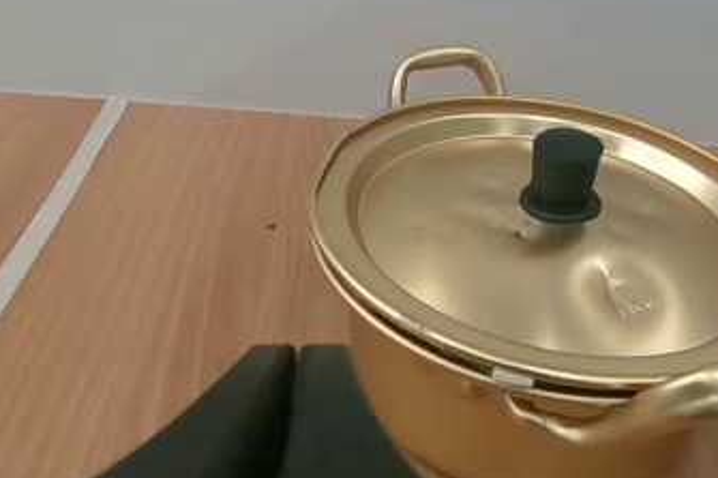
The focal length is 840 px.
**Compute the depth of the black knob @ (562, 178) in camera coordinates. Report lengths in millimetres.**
273mm

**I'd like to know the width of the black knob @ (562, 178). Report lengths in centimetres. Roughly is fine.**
2cm

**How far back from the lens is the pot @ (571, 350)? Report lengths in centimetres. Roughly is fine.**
23cm

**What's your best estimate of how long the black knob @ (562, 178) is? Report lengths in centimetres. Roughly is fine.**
3cm

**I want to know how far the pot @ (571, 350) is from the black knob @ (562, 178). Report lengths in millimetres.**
62mm

